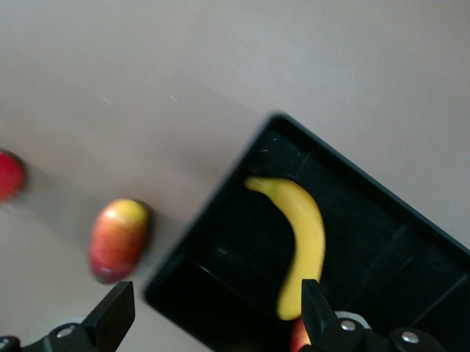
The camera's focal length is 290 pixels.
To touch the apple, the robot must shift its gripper 8.5 cm to the right, 14.9 cm down and 16.9 cm forward.
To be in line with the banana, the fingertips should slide 8.7 cm to the right.
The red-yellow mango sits 34.7 cm from the camera.
